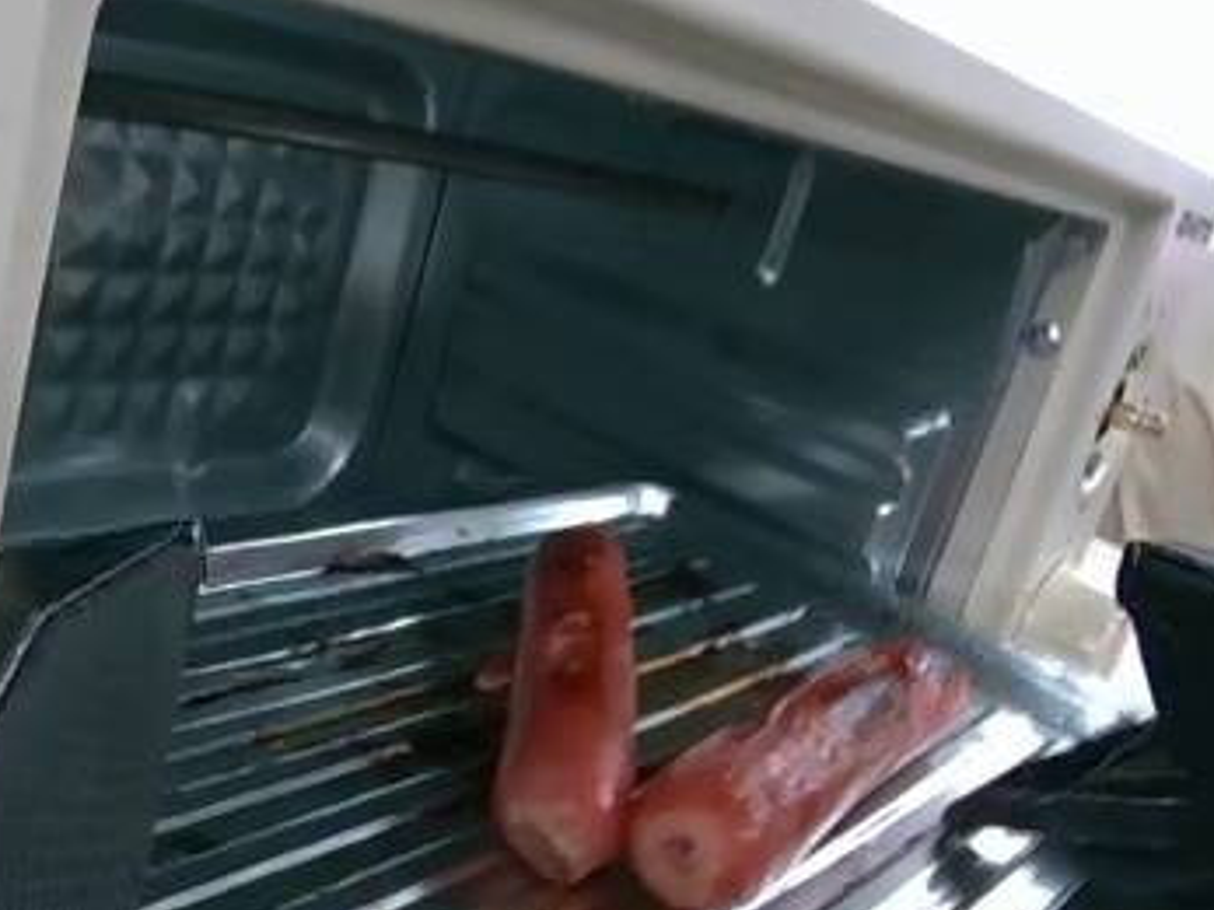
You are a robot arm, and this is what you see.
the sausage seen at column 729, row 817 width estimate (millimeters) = 22
